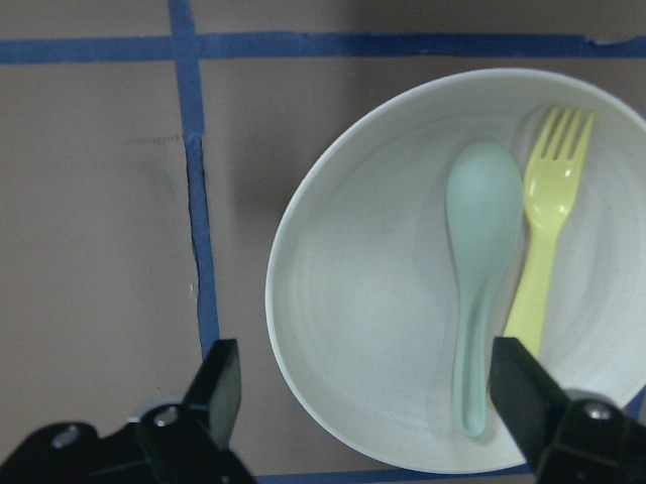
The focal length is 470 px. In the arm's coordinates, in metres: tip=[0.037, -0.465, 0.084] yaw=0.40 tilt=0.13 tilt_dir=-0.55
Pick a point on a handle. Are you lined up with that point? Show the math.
Handle: pixel (526, 320)
Where the gripper would land: (345, 269)
Error right in the image ≈ 0.088 m
Error up in the image ≈ -0.025 m
Image right, in the arm's axes = (cos(yaw), sin(yaw)) = (cos(0.40), sin(0.40)) = (0.921, 0.389)
Image up, in the arm's axes = (-sin(yaw), cos(yaw)) = (-0.389, 0.921)
Move = error right · image right + error up · image up = 0.088 · (0.921, 0.389) + (-0.025) · (-0.389, 0.921) = (0.091, 0.011) m
New position = tip + move = (0.037, -0.465) + (0.091, 0.011) = (0.128, -0.454) m
Length of the move = √(0.091² + 0.011²) = 0.092 m
Lined up (within 0.02 m)? 0.092 ≥ 0.02, so no
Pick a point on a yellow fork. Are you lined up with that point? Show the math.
Yellow fork: pixel (552, 173)
Where the gripper would land: (345, 269)
Error right in the image ≈ 0.093 m
Error up in the image ≈ 0.048 m
Image right, in the arm's axes = (cos(yaw), sin(yaw)) = (cos(0.40), sin(0.40)) = (0.921, 0.389)
Image up, in the arm's axes = (-sin(yaw), cos(yaw)) = (-0.389, 0.921)
Move = error right · image right + error up · image up = 0.093 · (0.921, 0.389) + 0.048 · (-0.389, 0.921) = (0.067, 0.080) m
New position = tip + move = (0.037, -0.465) + (0.067, 0.080) = (0.104, -0.385) m
Length of the move = √(0.067² + 0.080²) = 0.104 m
Lined up (within 0.02 m)? 0.104 ≥ 0.02, so no
